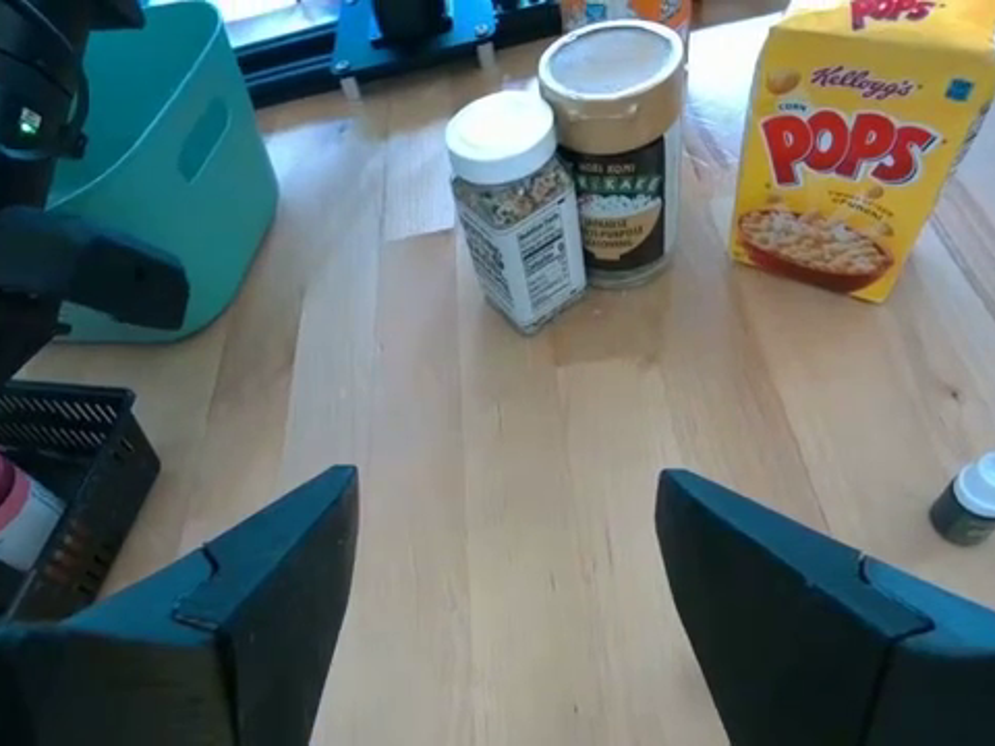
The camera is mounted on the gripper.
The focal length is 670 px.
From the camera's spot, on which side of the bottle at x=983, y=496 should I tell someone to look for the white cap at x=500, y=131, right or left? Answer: left
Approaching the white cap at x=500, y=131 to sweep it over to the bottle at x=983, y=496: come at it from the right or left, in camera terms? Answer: left
